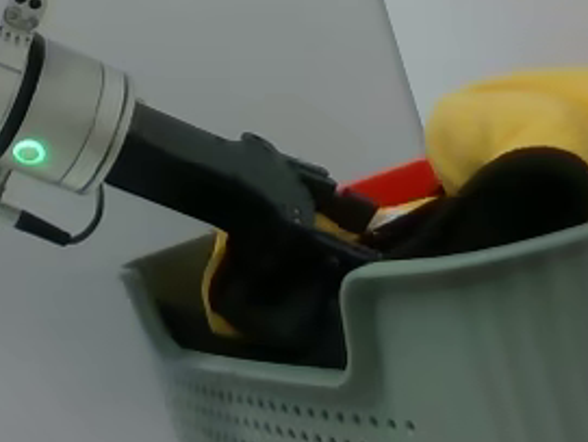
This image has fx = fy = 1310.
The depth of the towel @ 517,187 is 41.3 centimeters.
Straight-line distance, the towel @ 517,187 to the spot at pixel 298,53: 43.3 centimeters.
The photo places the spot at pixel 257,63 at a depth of 81.8 centimeters.
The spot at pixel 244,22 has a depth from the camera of 81.5 centimeters.
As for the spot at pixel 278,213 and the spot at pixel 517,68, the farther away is the spot at pixel 517,68.
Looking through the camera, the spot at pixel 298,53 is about 83.0 centimeters away.
